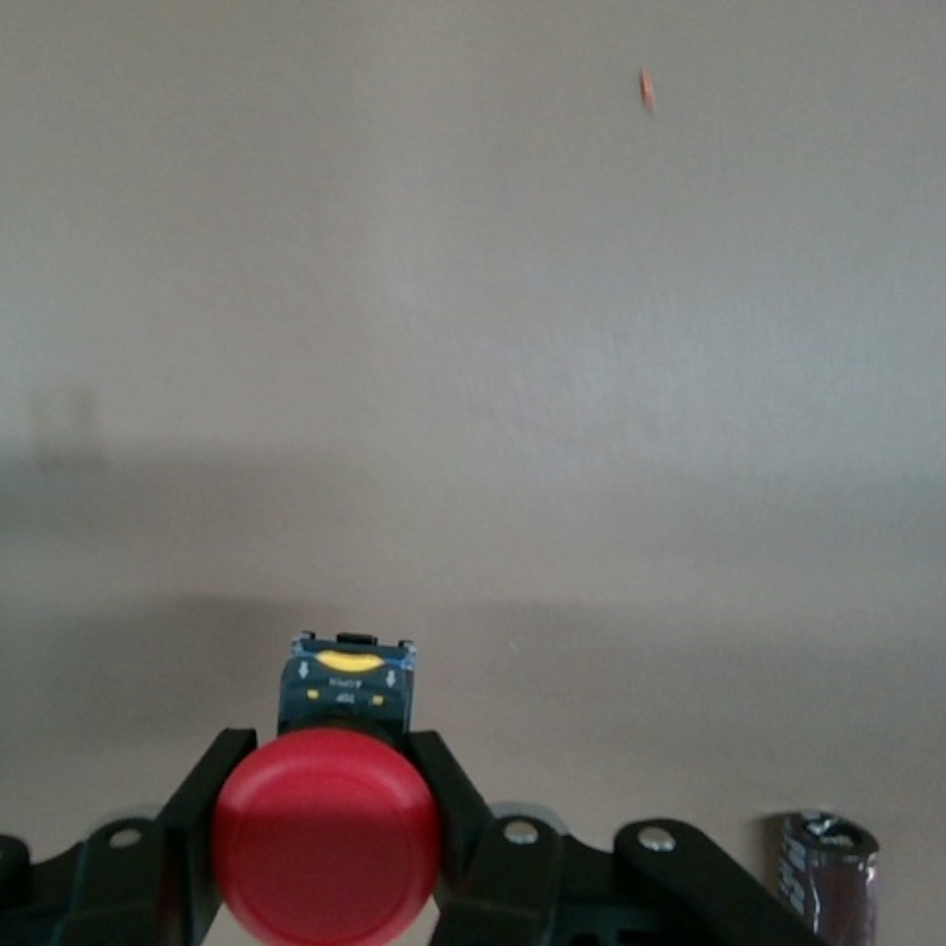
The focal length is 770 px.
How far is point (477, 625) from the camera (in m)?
0.27
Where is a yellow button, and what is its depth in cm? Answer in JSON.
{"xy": [341, 661], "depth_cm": 15.6}
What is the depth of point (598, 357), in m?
0.26
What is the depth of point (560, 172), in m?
0.26
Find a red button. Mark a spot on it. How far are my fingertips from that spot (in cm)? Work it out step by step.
Where the fingertips would meet: pixel (332, 770), depth ≈ 16.4 cm
Red button: pixel (324, 822), depth ≈ 12.3 cm
Forward = object depth − fingertip depth = 12.3 − 16.4 = -4.1 cm
Right of the fingertips ≈ 0.1 cm
Down from the fingertips ≈ -0.7 cm
Straight-line distance = √(forward² + right² + down²) = √((-4.1)² + 0.1² + (-0.7)²) = 4.2 cm
